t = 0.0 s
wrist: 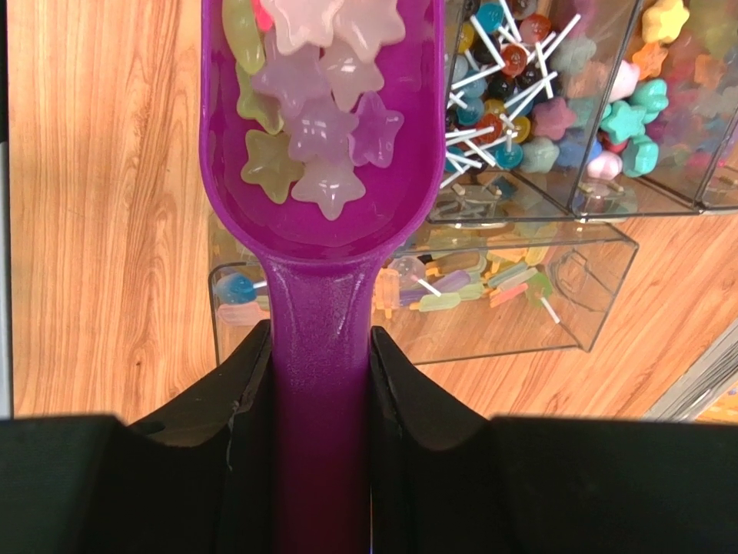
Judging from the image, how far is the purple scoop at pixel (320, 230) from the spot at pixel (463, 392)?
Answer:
About 34.3 cm.
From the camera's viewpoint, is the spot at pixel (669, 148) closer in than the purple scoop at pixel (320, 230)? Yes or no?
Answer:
No.
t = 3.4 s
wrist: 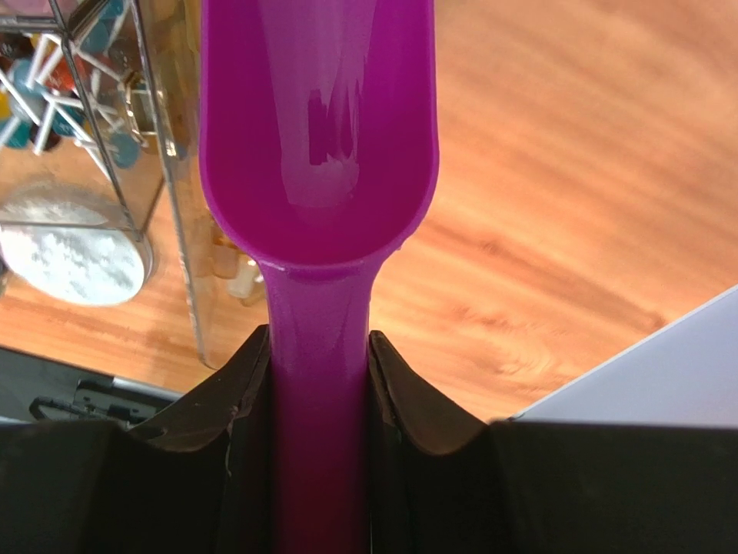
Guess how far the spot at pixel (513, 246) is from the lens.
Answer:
About 28.7 cm.
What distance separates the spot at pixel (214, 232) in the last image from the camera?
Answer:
About 27.4 cm.
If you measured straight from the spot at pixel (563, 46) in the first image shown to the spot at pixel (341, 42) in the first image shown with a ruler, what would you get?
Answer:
About 21.5 cm.
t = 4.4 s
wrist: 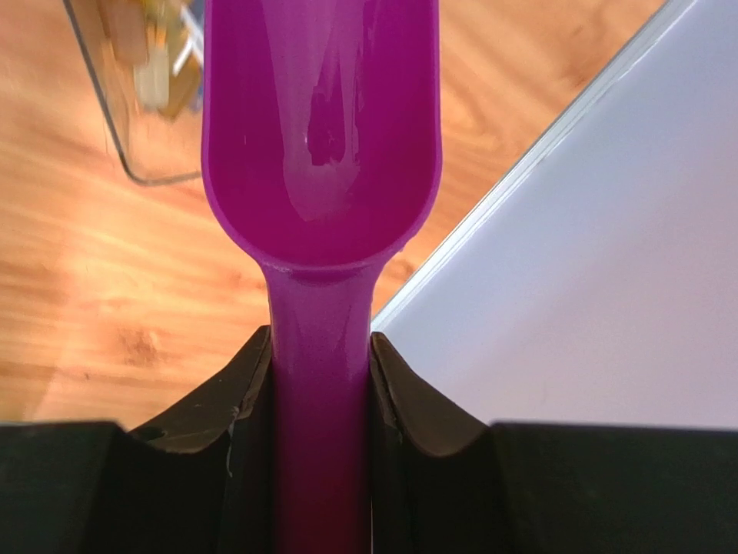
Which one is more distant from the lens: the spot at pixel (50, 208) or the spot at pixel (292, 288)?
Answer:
The spot at pixel (50, 208).
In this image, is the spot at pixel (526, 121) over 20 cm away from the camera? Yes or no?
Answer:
Yes.
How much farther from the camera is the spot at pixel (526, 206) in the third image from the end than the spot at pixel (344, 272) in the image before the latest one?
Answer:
18.3 cm.
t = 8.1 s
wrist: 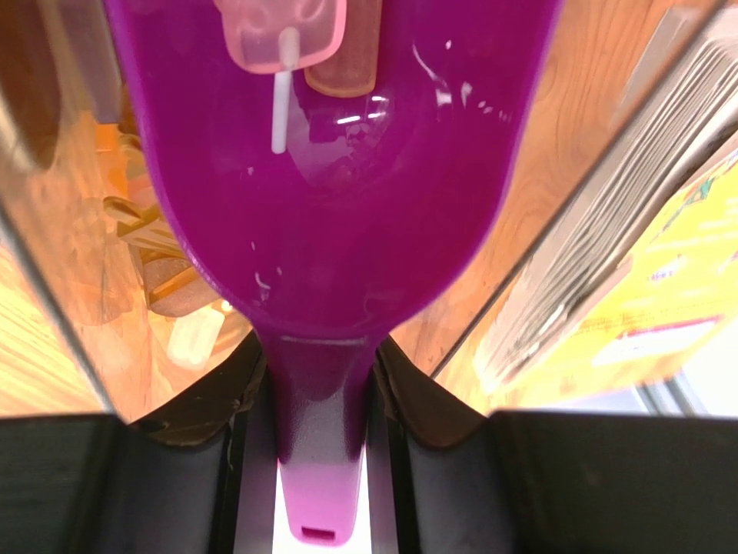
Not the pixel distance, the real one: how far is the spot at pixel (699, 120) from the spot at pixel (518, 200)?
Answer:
About 5.7 cm.
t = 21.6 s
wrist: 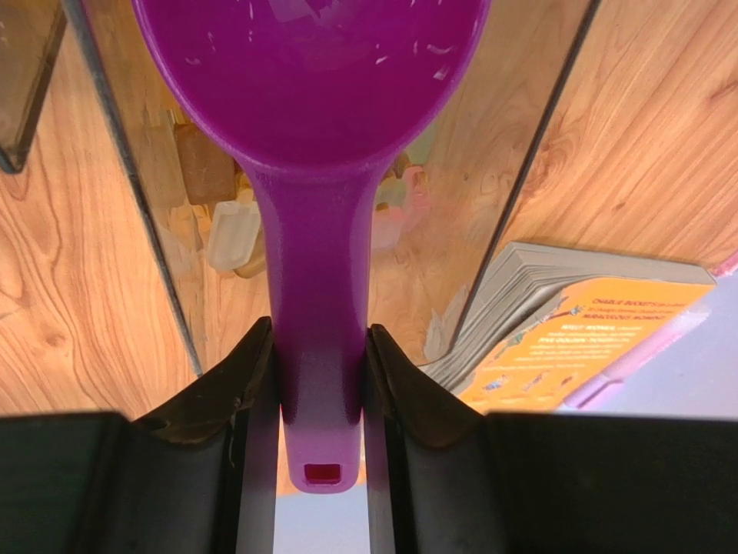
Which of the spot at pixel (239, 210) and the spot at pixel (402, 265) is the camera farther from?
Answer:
The spot at pixel (402, 265).
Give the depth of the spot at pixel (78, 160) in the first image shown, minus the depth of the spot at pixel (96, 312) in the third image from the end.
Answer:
-8.0 cm.
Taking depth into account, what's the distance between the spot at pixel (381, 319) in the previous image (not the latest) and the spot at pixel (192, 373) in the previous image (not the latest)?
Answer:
About 16.2 cm.
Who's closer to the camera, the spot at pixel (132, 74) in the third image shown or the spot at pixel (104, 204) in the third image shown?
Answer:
The spot at pixel (132, 74) in the third image shown.
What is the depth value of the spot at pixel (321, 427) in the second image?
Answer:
About 10.2 cm.
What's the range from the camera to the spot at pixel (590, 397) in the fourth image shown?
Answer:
About 44.3 cm.
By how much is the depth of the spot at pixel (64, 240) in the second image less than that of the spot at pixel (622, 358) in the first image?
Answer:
18.7 cm.
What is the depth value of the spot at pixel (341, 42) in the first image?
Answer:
About 9.4 cm.
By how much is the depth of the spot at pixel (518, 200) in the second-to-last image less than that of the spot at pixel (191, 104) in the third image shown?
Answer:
6.4 cm.
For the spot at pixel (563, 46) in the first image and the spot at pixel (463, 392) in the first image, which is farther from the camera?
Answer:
The spot at pixel (463, 392) in the first image.
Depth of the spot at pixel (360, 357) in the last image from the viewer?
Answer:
About 11.8 cm.
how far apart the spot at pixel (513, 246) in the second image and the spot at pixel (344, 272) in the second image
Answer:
About 21.1 cm.
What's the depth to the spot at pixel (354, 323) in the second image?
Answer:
About 10.1 cm.
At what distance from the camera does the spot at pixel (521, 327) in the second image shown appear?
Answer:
About 34.3 cm.
